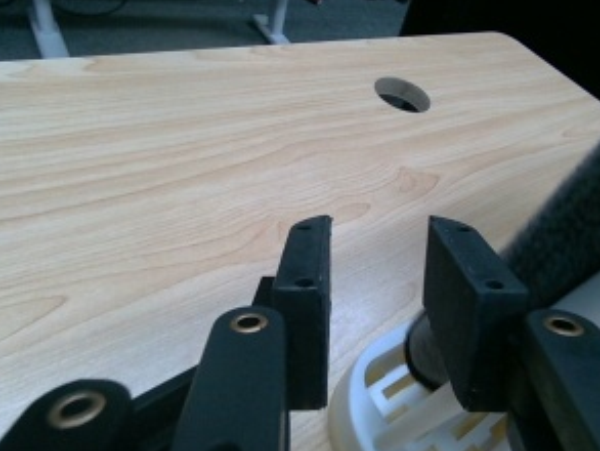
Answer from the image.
Q1. Along the viewing direction, how far away is point (205, 23)?
[A] 90.6 cm
[B] 296.5 cm
[C] 163.9 cm
[D] 50.1 cm
A1. [C]

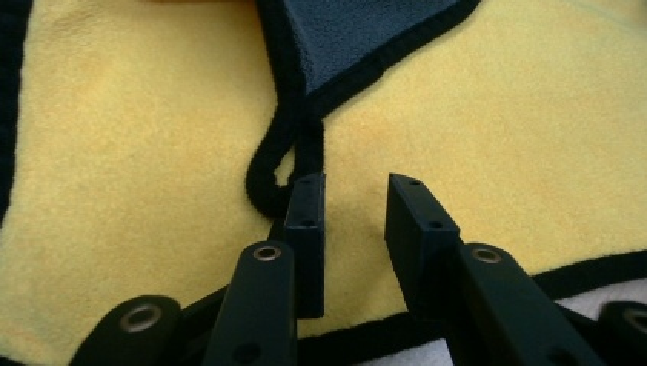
Q2. Along the viewing direction, how far away is the yellow cloth @ (151, 151)?
[A] 6.4 cm
[B] 29.1 cm
[C] 13.7 cm
[D] 3.0 cm
A2. [C]

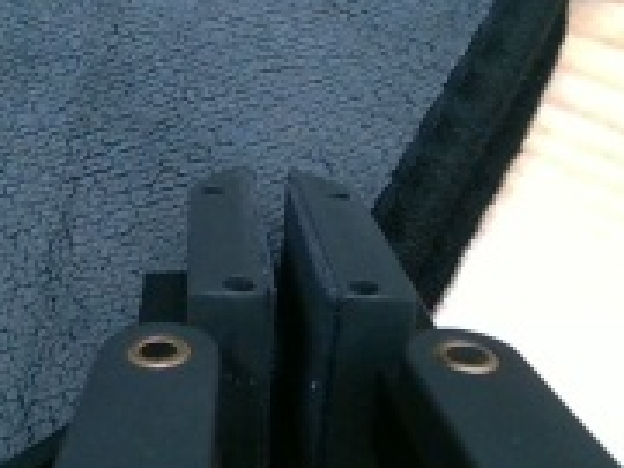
Q3. Along the viewing direction, how far away is point (396, 407)?
[A] 7.0 cm
[B] 3.3 cm
A3. [A]

